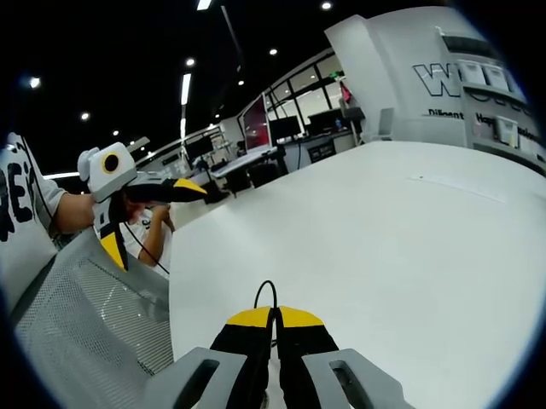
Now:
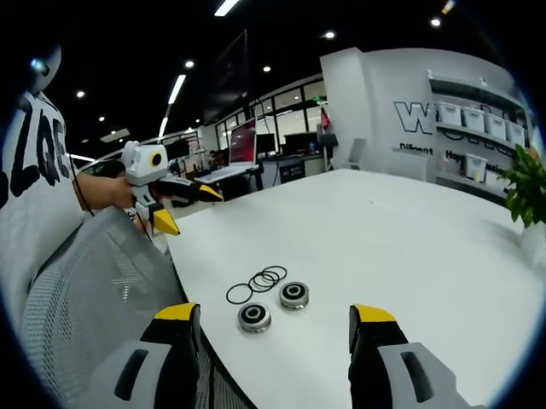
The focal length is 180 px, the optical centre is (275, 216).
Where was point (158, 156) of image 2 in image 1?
[113, 159]
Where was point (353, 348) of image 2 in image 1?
on the gripper
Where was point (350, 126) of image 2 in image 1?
[373, 97]
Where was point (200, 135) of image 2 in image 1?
[223, 130]
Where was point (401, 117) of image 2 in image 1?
[423, 81]
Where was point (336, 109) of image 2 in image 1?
[355, 81]
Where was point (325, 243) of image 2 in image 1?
[366, 245]
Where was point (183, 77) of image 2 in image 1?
[189, 75]
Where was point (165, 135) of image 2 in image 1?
[187, 136]
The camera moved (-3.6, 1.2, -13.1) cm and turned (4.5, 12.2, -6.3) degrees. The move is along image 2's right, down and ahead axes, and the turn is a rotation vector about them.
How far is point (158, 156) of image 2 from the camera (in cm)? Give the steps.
Same point in image 1: (113, 159)
Lens distortion: too large to triangulate
Depth ≈ 24.6 cm
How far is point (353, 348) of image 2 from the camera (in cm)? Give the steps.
Same point in image 1: it moves with the camera, so can't triangulate
Depth ≈ 9.6 cm
